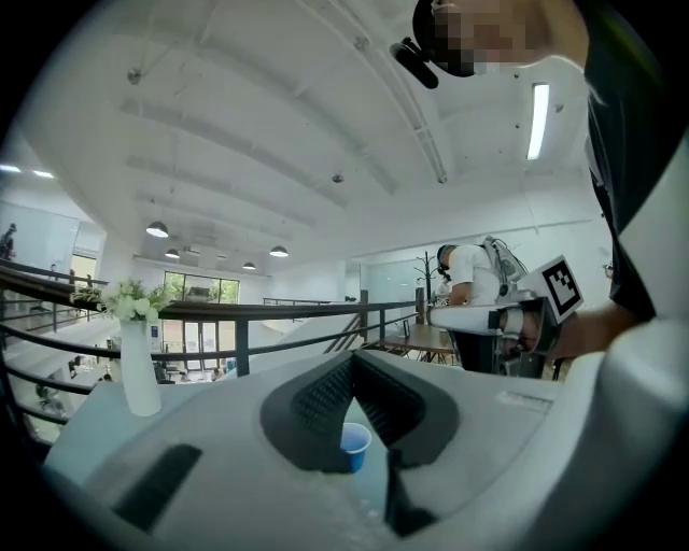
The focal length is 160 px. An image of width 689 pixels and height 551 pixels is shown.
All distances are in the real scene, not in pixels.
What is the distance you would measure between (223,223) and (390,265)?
5618mm

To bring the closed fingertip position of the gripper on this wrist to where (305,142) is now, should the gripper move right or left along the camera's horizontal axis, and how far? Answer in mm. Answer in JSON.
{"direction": "left", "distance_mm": 829}

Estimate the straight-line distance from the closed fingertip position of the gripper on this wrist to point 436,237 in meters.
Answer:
3.559

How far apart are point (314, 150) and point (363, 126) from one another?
1034mm

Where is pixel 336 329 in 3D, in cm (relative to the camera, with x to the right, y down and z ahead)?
(-27.7, 116.5, 322.0)

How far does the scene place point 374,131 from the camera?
219.5 centimetres

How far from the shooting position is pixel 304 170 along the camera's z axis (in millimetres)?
3166

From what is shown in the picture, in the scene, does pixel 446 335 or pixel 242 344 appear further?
pixel 446 335

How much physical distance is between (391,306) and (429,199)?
8.843 feet

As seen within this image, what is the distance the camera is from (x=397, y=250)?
369.5 cm

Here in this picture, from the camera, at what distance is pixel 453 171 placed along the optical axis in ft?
8.839

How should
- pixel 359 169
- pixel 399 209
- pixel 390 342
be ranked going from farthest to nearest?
pixel 399 209 > pixel 359 169 > pixel 390 342

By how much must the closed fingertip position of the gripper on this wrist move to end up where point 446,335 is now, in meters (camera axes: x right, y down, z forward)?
(0.849, 0.502, 1.166)

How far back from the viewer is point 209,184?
2.925m

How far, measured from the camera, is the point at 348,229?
455.1 centimetres

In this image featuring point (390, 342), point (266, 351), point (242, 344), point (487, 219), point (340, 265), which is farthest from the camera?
point (340, 265)

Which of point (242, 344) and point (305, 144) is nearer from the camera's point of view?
point (242, 344)

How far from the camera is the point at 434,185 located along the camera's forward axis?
10.399 feet

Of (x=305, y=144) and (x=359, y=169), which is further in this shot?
(x=359, y=169)

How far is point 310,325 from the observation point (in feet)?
9.076

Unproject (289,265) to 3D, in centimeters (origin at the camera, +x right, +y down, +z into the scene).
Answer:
(-235.1, -30.7, 604.6)

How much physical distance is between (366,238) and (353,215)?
0.868 meters

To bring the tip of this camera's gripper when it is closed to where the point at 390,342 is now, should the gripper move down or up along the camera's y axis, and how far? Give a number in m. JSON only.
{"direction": "down", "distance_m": 0.529}

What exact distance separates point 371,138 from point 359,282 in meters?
4.219

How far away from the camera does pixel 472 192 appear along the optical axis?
8.690 feet

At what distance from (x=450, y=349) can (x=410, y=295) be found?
4.277m

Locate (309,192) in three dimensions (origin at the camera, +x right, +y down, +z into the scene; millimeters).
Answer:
(-1042, -2096, 3872)
